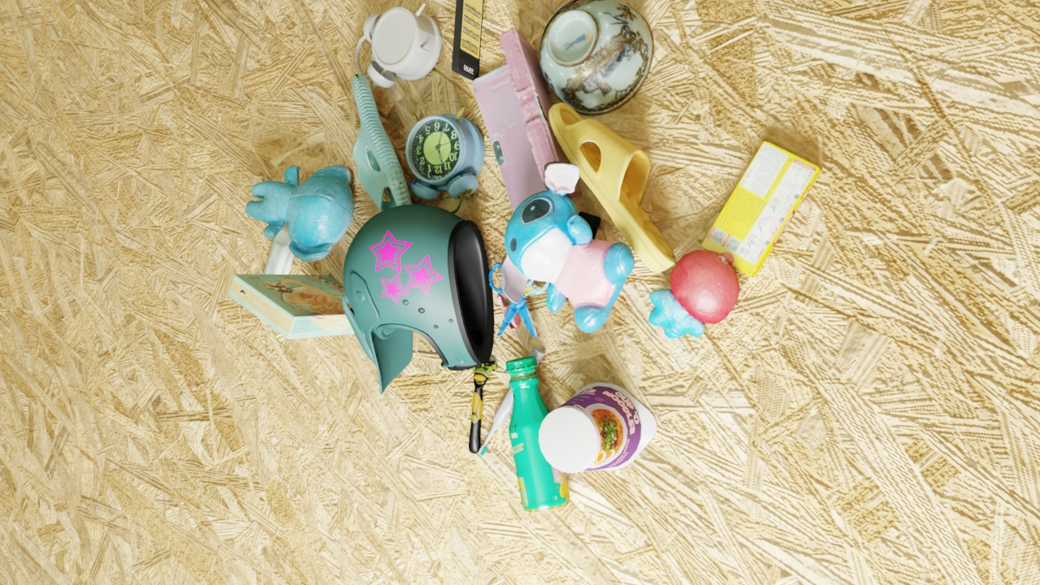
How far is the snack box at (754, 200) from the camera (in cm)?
92.2
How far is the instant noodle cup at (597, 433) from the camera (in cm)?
97.3
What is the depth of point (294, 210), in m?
1.18
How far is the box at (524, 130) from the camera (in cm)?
105.1
